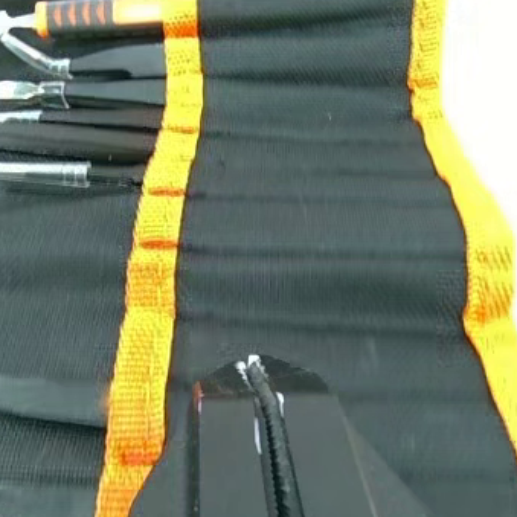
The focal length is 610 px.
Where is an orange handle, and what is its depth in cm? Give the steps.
Pixel: (109, 14)
Endpoints: (35, 20), (161, 10)
Apparent size = √((161 − 35)² + (20 − 10)²) = 126 px
Physical size ≈ 3.9 cm
Distance from the camera = focal length × physical size / apparent size = 610 × 3.9 / 126 = 18.9 cm
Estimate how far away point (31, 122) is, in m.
0.166
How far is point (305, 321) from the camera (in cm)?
11.8
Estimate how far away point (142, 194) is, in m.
0.137
